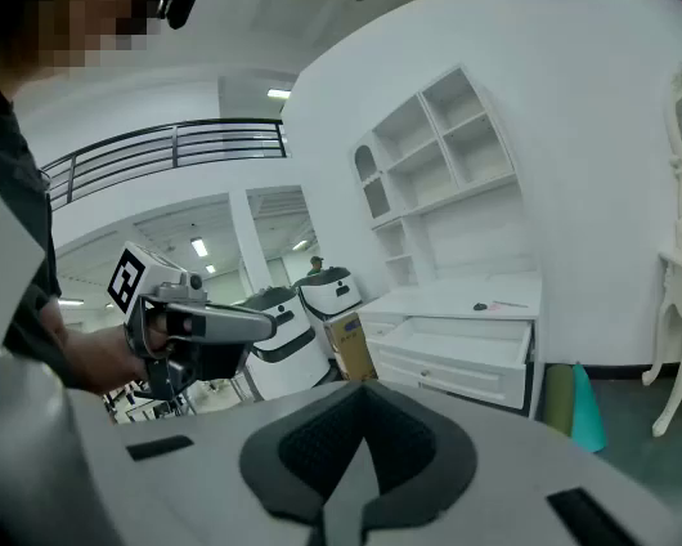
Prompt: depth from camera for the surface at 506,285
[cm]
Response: Somewhere near 74.8 cm.

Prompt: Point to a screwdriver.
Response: I can't find the screwdriver in this picture.

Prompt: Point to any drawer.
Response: 465,339

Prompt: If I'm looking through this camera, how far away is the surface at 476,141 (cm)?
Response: That's 85.0 cm.

